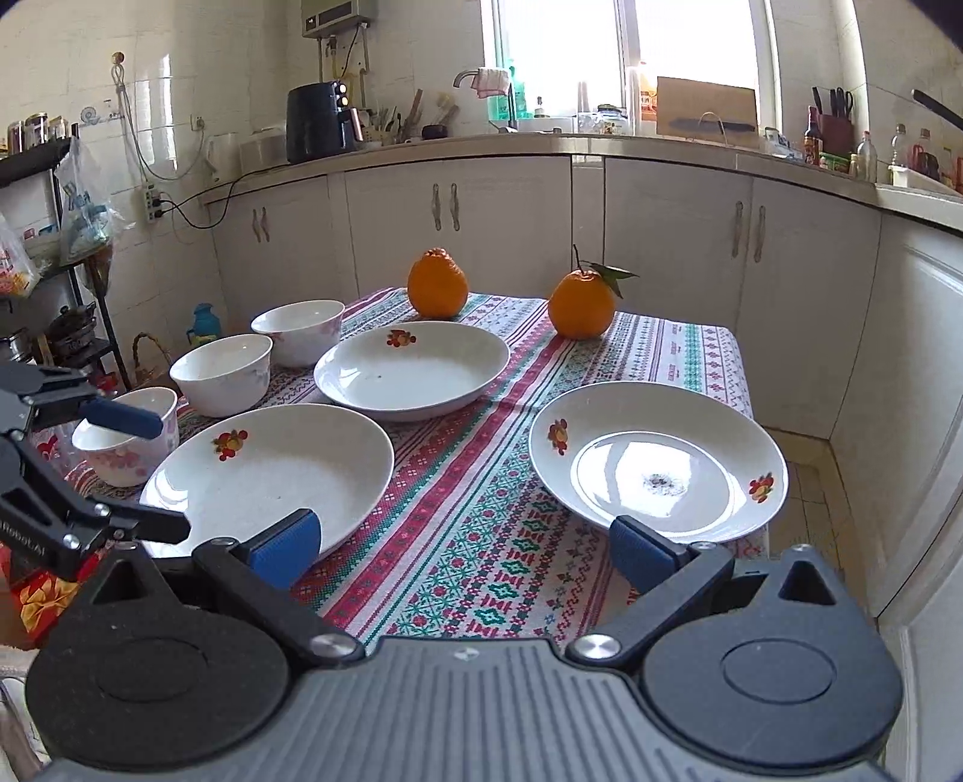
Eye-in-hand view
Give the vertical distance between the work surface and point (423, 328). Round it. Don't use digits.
three centimetres

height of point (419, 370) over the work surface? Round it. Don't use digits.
zero centimetres

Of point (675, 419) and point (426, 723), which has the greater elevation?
point (426, 723)

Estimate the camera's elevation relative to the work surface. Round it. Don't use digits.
twenty centimetres

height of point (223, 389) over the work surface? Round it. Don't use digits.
four centimetres

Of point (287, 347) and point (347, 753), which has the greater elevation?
point (347, 753)

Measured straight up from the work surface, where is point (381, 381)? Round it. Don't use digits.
zero centimetres

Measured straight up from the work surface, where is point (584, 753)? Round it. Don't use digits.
fifteen centimetres

